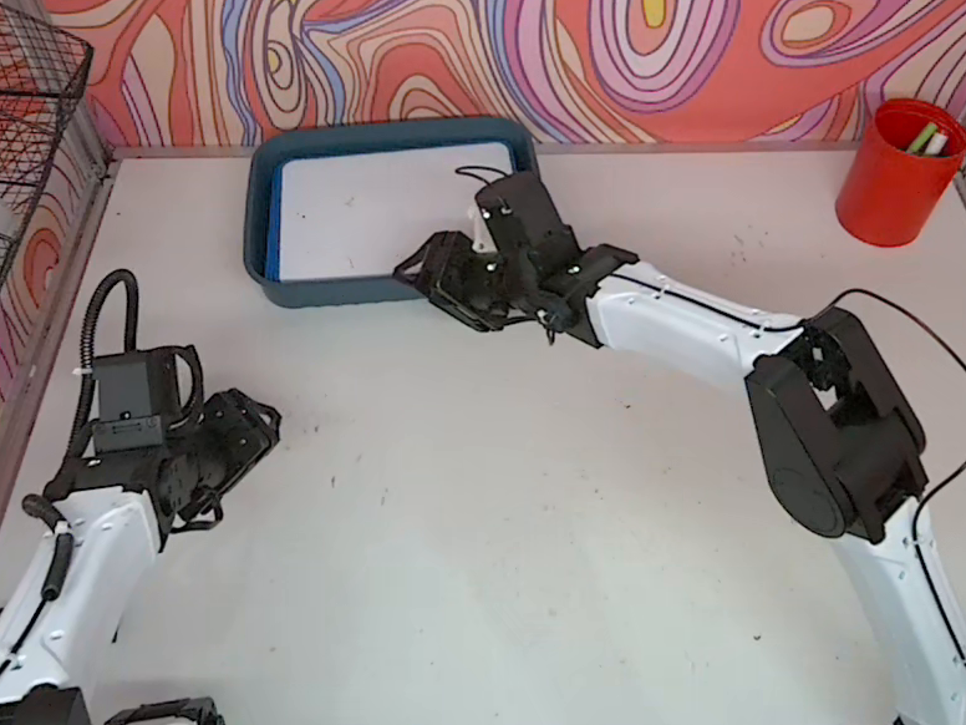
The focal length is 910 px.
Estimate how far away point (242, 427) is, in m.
0.785
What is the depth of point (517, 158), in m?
1.169
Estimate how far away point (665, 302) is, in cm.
69.0
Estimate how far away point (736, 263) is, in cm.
111.5
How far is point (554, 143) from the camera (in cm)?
126.9
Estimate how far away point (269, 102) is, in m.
1.207
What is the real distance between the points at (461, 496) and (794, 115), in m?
0.688
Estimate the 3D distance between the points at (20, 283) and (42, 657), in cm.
72.7
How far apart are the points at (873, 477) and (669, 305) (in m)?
0.181
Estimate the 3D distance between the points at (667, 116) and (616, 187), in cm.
11.9
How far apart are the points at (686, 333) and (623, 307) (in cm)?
6.3
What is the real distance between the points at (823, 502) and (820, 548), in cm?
35.7
